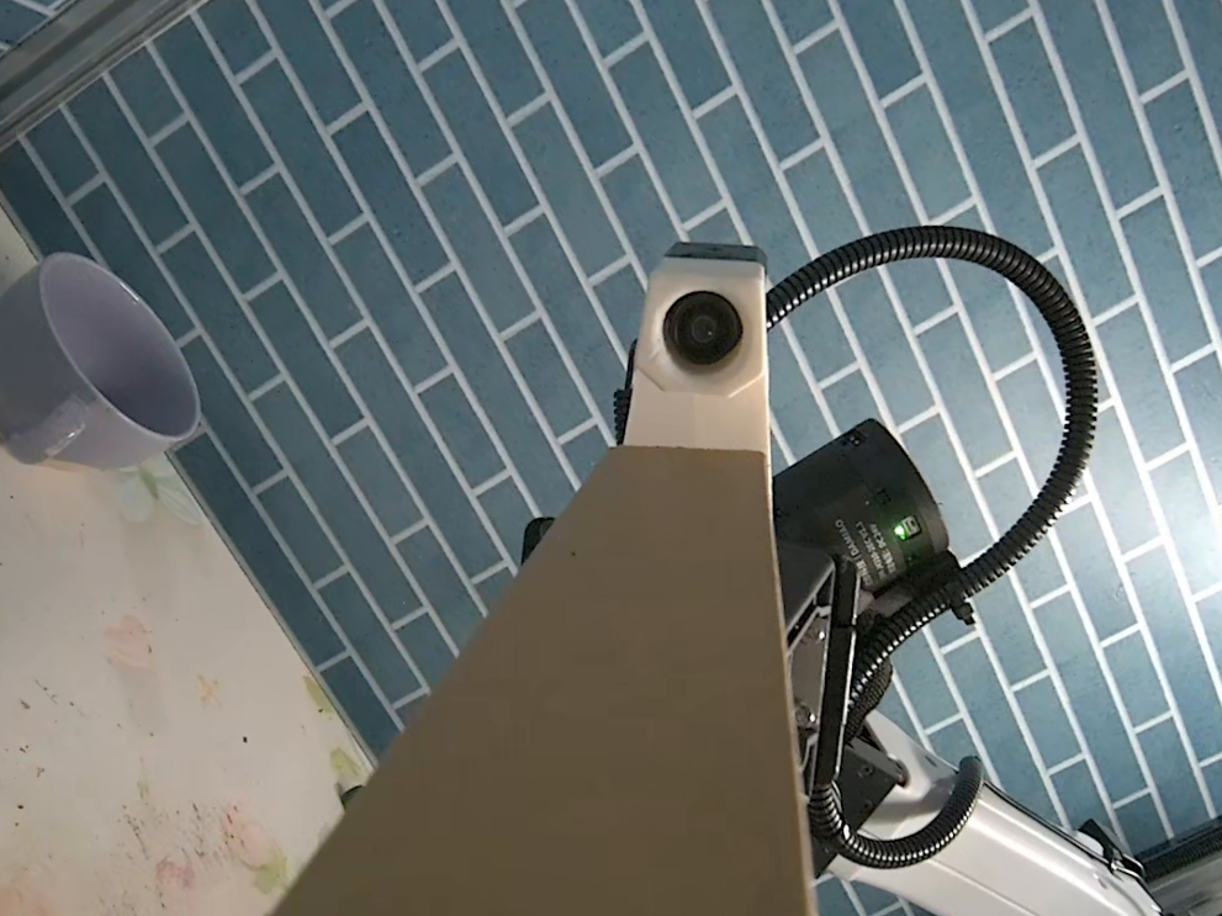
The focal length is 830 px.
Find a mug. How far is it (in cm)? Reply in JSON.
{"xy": [85, 388], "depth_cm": 44.4}
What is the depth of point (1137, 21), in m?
0.623
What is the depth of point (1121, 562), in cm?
71.6
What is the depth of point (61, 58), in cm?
60.4
